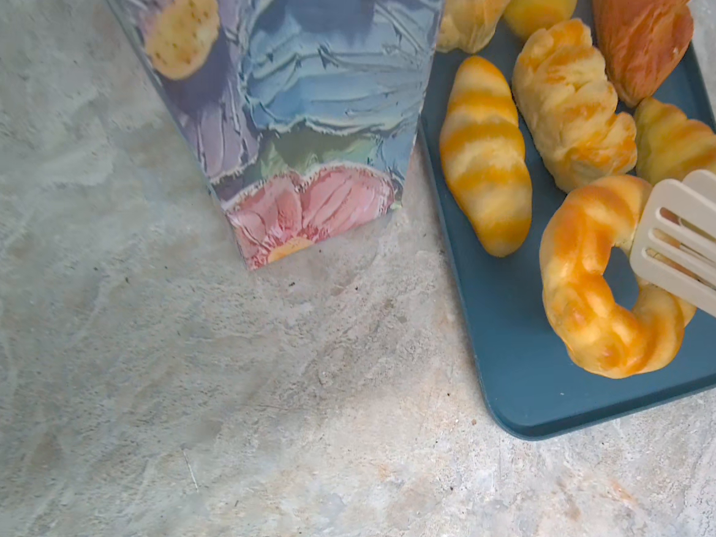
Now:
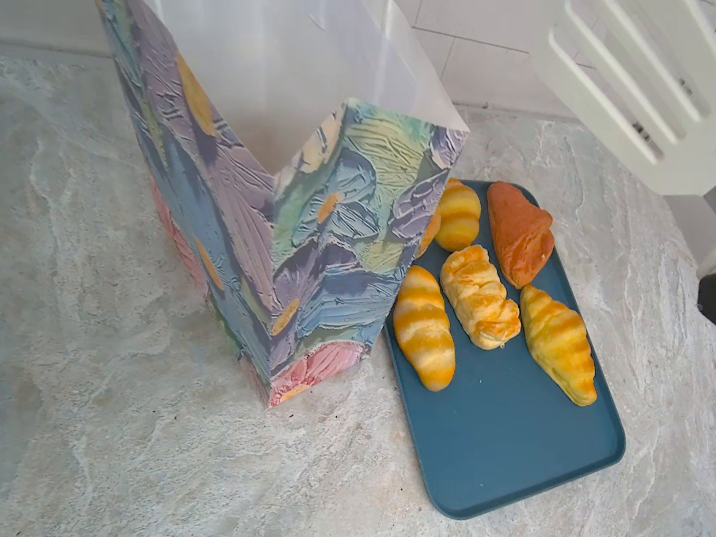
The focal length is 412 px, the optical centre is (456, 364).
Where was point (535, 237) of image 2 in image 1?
[666, 13]
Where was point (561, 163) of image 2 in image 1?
out of view
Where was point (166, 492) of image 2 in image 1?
[119, 382]
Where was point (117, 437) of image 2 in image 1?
[45, 303]
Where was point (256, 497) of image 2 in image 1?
[245, 394]
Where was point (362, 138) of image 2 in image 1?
out of view
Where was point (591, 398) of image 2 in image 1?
out of view
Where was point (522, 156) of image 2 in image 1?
out of view
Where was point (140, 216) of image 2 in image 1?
out of view
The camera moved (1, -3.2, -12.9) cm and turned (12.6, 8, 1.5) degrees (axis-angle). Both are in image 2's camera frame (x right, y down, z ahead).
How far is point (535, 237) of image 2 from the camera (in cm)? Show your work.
Match in image 1: (666, 13)
Lens distortion: small, but non-square pixels can throw off triangulation
Depth by eye ≈ 52.7 cm
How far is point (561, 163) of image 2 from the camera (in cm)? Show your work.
Match in image 1: out of view, so can't triangulate
Depth by eye ≈ 67.5 cm
